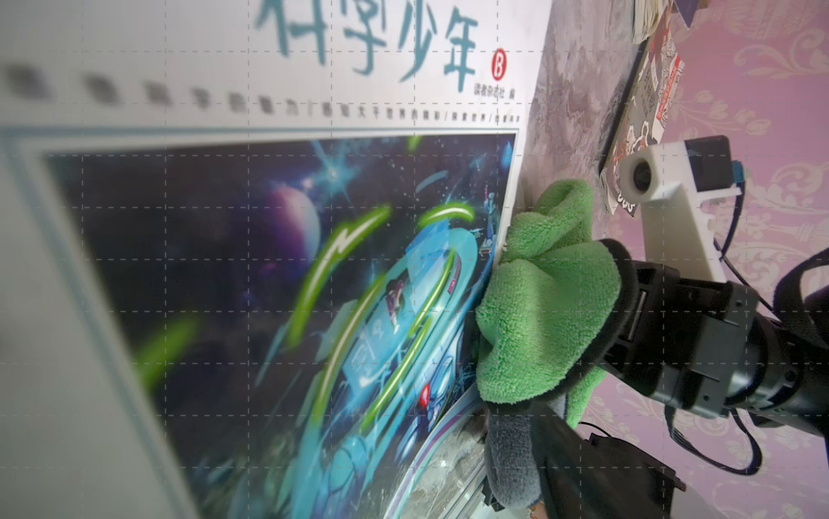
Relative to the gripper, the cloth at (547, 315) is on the right.
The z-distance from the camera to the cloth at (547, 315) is 15.8cm.
